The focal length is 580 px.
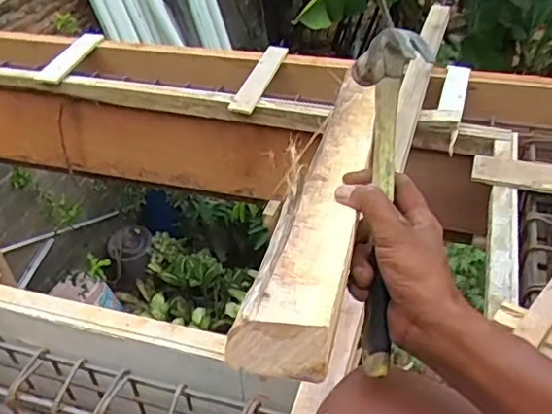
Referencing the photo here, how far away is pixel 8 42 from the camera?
1.78 metres

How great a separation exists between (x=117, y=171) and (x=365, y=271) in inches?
58.58

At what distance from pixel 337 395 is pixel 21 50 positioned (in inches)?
67.42

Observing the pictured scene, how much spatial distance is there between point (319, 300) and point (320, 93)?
5.122 ft

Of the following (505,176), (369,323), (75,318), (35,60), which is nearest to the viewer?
(369,323)

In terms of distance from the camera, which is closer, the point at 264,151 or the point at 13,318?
the point at 13,318

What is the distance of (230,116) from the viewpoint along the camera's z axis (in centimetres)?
156.5

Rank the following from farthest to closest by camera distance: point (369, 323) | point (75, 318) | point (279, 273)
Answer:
point (75, 318), point (369, 323), point (279, 273)

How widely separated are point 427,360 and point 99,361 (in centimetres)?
75.4

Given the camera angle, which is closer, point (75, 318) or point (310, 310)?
point (310, 310)

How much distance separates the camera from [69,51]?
1751 mm

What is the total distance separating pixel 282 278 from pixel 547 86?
1340 millimetres

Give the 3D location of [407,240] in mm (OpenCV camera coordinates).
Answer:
(97, 25, 428)

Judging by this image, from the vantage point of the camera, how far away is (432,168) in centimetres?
154.6

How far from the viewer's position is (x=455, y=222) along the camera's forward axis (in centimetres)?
164.4

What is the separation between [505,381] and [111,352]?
0.77 metres

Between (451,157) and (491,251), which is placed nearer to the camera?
(491,251)

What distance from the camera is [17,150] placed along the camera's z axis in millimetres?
1906

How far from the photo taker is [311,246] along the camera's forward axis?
39.0 centimetres

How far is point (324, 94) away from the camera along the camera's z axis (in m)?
1.79

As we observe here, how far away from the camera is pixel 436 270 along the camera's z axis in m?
0.43

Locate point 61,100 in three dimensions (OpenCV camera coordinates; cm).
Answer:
(-62.3, -31.0, 168.4)

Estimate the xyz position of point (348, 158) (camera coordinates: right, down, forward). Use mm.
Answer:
(72, -48, 578)
